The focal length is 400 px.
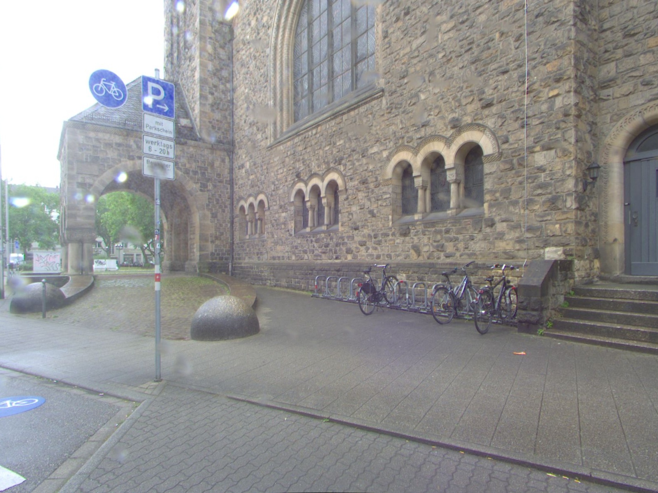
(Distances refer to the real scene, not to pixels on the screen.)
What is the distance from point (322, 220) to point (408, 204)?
4.23m

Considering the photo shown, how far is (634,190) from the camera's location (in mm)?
7831

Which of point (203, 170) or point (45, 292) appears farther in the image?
point (203, 170)

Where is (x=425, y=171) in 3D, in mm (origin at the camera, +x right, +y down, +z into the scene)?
(2512, -1874, 10562)

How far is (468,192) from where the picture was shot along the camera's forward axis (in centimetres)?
977

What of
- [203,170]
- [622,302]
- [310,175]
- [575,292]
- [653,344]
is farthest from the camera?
[203,170]

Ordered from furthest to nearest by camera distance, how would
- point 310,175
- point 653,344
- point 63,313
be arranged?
point 310,175 → point 63,313 → point 653,344

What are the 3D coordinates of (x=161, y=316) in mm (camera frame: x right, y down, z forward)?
(-4136, 1645, 9838)

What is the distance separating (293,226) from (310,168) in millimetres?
2306

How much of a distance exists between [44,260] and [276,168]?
1225 inches

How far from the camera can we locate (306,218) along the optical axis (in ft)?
51.8

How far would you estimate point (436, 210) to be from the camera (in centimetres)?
1047

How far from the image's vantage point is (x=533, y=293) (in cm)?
678

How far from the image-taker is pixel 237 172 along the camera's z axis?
20.1 metres

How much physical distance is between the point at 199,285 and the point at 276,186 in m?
4.97

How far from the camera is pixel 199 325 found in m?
7.32

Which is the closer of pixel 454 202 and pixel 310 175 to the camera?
pixel 454 202

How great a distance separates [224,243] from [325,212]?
25.7 ft

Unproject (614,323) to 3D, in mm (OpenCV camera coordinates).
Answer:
(4405, 1149, 6285)

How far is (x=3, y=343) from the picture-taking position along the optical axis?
7.19 m

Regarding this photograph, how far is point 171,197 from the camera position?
886 inches

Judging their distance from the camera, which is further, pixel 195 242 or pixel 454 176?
pixel 195 242

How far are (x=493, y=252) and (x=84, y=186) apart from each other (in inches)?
633
